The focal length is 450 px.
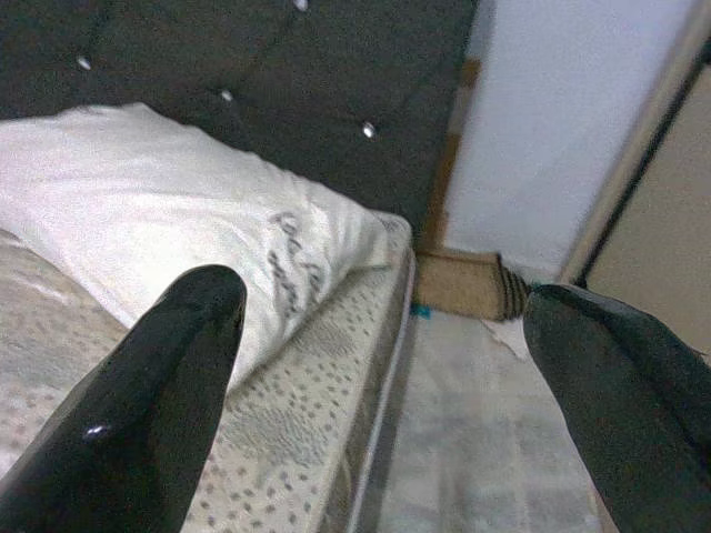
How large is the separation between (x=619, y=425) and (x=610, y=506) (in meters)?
0.016

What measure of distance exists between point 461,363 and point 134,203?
0.858 meters

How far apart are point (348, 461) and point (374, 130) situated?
56.8cm

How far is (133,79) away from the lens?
2.843ft

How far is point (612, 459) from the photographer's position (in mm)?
74

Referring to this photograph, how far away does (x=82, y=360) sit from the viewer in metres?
0.553

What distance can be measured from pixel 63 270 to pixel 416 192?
59.2 cm

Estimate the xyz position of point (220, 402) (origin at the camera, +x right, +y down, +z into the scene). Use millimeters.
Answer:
(-28, 27, 90)

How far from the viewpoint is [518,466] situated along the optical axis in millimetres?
947

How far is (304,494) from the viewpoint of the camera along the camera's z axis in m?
0.457

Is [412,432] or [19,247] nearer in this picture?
[19,247]

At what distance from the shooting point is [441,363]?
1.144 meters

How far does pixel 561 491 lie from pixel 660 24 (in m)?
1.036

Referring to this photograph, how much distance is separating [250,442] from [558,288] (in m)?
0.467

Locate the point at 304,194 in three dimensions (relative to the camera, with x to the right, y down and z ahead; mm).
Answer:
(-79, -107, 662)

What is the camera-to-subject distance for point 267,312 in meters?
0.539

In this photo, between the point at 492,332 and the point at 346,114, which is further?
the point at 492,332

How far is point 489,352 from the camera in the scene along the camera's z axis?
1.193m

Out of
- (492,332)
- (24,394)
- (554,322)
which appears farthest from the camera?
(492,332)

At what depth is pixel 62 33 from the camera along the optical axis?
0.845 meters

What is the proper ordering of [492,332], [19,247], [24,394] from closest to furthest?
1. [24,394]
2. [19,247]
3. [492,332]

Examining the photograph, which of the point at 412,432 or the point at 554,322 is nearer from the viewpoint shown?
the point at 554,322

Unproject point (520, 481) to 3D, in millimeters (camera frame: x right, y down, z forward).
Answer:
(330, 435, 923)
